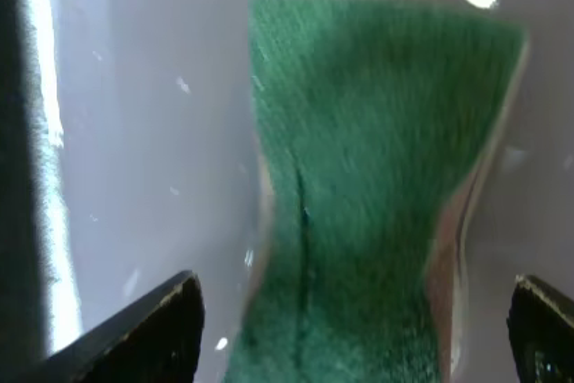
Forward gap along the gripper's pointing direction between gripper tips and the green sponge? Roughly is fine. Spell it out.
twenty millimetres
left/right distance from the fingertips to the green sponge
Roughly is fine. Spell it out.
right by six millimetres
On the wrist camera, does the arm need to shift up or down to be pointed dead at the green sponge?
up
